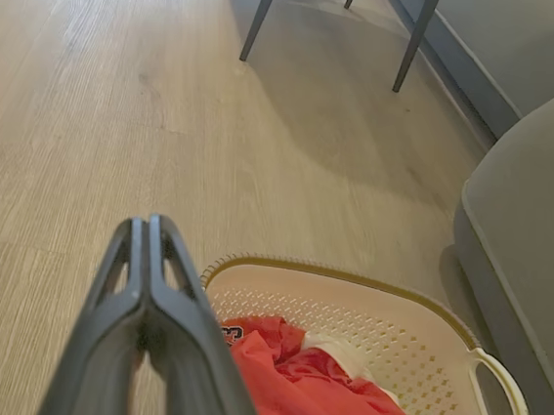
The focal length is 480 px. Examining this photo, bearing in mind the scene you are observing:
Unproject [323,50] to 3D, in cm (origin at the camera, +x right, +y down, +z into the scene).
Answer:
(11.9, -41.3, 127.0)

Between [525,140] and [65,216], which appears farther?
[525,140]

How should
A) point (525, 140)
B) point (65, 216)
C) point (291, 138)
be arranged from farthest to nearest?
1. point (291, 138)
2. point (525, 140)
3. point (65, 216)

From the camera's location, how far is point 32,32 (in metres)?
0.903

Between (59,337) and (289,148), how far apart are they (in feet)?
1.823

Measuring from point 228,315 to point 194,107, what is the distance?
19.49 inches

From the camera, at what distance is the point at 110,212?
66.7 centimetres

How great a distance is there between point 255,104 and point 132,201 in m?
0.399

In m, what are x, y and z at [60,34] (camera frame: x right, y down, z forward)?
(-0.462, -0.377, 0.930)

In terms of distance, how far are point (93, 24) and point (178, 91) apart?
29.2cm

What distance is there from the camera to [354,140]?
101.6 centimetres

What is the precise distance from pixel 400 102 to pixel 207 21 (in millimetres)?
507

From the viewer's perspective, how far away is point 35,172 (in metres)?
0.666

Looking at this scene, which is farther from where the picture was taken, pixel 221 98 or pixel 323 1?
pixel 323 1

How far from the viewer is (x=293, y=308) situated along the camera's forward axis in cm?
56.3

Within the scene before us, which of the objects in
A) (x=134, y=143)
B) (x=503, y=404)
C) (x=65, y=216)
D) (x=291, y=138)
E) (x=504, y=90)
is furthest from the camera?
(x=504, y=90)

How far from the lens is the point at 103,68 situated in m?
0.899

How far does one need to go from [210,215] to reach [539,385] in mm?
443

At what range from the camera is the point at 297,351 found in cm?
57.2

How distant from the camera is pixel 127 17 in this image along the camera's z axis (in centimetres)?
107.3

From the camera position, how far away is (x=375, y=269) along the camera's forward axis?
0.781 meters

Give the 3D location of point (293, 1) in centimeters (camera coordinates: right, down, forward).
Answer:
(5.1, -62.5, 143.9)

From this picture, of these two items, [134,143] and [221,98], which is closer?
[134,143]
